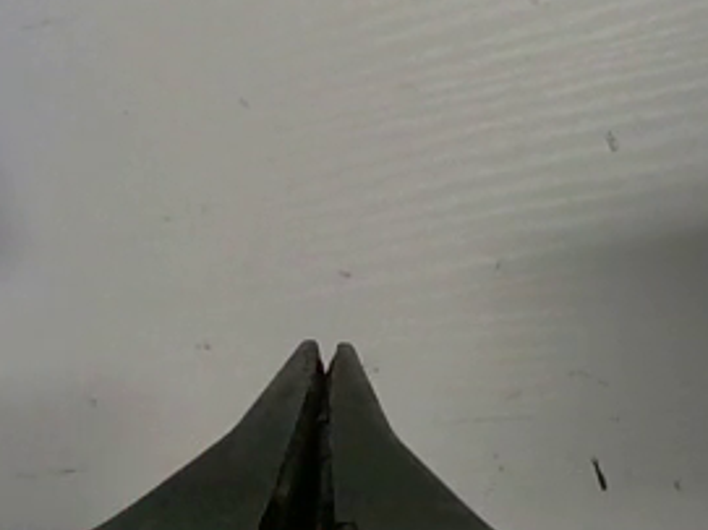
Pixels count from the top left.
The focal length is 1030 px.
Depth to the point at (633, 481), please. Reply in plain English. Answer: The depth is 254 millimeters.
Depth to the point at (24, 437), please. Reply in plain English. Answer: The depth is 323 millimeters.
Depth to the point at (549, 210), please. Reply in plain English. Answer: The depth is 235 millimeters.
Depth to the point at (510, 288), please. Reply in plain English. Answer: The depth is 246 millimeters.
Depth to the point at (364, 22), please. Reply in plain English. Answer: The depth is 233 millimeters.
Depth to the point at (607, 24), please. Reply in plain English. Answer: The depth is 215 millimeters.
